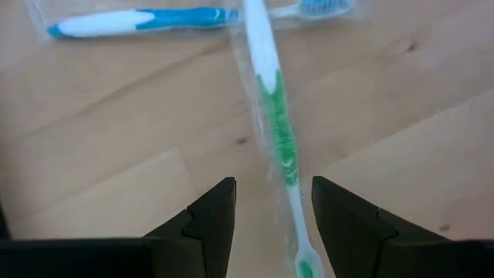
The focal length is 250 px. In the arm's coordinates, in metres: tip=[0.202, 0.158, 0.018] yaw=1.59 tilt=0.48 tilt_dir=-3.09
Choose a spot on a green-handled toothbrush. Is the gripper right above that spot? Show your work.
Green-handled toothbrush: at (279, 132)
Where the gripper would land: (268, 183)
Error right in the image: about 0.004 m
Error up in the image: about 0.026 m
Image right, in the arm's axes = (cos(yaw), sin(yaw)) = (cos(1.59), sin(1.59)) = (-0.019, 1.000)
Image up, in the arm's axes = (-sin(yaw), cos(yaw)) = (-1.000, -0.019)
Move = error right * image right + error up * image up = 0.004 * (-0.019, 1.000) + 0.026 * (-1.000, -0.019) = (-0.026, 0.004) m
New position = tip + move = (0.202, 0.158) + (-0.026, 0.004) = (0.176, 0.162) m
Length of the move = sqrt((-0.026)^2 + 0.004^2) = 0.026 m
Lined up (within 0.02 m)? 0.026 >= 0.02, so no
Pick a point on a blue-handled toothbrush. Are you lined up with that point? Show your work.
Blue-handled toothbrush: at (147, 22)
Where the gripper would land: (268, 183)
Error right in the image: about -0.069 m
Error up in the image: about 0.090 m
Image right, in the arm's axes = (cos(yaw), sin(yaw)) = (cos(1.59), sin(1.59)) = (-0.019, 1.000)
Image up, in the arm's axes = (-sin(yaw), cos(yaw)) = (-1.000, -0.019)
Move = error right * image right + error up * image up = -0.069 * (-0.019, 1.000) + 0.090 * (-1.000, -0.019) = (-0.089, -0.071) m
New position = tip + move = (0.202, 0.158) + (-0.089, -0.071) = (0.113, 0.087) m
Length of the move = sqrt((-0.089)^2 + (-0.071)^2) = 0.114 m
Lined up (within 0.02 m)? 0.114 >= 0.02, so no
